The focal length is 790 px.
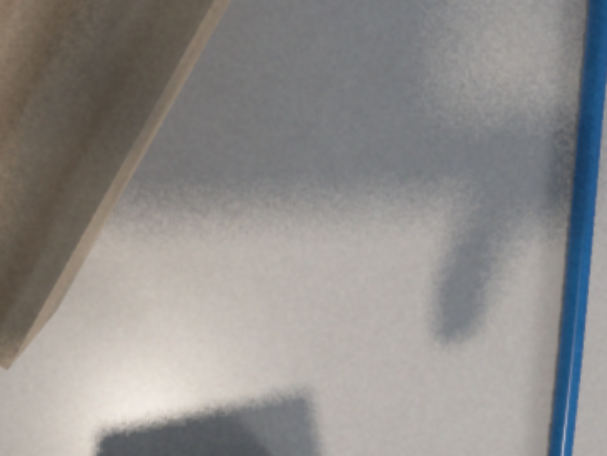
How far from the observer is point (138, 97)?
0.13 metres

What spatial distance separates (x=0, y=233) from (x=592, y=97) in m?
0.13

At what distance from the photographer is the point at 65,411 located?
184mm

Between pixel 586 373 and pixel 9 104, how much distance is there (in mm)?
147

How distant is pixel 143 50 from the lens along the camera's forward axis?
132mm

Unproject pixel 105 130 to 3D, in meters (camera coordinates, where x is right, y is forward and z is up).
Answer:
(-0.034, 0.133, 0.017)

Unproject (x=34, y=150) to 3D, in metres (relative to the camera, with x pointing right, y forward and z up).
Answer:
(-0.046, 0.132, 0.013)

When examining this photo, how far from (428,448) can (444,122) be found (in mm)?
78

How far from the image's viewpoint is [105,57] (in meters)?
0.13

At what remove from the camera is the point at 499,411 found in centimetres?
19.7

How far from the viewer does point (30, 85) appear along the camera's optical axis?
130 millimetres

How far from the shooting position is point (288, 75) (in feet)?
0.59

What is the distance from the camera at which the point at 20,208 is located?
133mm
